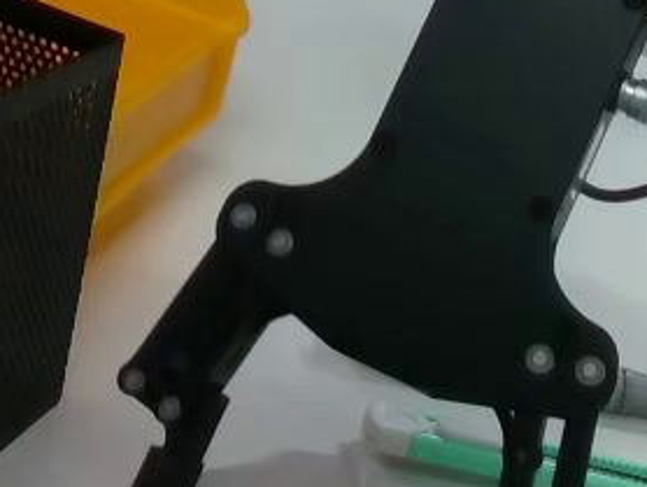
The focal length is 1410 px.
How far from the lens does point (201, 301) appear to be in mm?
297

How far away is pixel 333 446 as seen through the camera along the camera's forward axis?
0.403 m

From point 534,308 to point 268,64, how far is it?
15.40 inches

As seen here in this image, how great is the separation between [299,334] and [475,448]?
78 millimetres

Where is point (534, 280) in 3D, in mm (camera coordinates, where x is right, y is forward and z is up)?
(41, 275, -7)

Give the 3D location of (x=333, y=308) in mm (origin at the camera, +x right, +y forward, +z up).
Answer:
(2, 281, -13)

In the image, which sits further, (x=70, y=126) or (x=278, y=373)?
(x=278, y=373)

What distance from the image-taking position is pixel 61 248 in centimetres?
35.2

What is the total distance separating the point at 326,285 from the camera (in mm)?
280

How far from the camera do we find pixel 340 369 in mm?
440

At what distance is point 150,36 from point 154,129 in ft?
0.191

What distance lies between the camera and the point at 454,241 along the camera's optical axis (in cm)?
27.6

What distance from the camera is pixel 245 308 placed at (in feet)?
0.972

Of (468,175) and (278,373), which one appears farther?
(278,373)

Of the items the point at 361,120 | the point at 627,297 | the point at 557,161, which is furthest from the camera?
the point at 361,120

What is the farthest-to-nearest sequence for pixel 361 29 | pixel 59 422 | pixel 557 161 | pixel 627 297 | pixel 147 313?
pixel 361 29 > pixel 627 297 > pixel 147 313 > pixel 59 422 > pixel 557 161

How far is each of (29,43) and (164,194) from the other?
166 millimetres

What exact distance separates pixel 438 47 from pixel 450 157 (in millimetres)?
22

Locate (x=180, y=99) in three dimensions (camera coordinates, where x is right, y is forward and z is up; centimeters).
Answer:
(-4.8, 47.6, 4.9)

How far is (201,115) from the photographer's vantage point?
50.1cm

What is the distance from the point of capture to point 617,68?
272 mm

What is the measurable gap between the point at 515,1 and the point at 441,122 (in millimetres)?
28
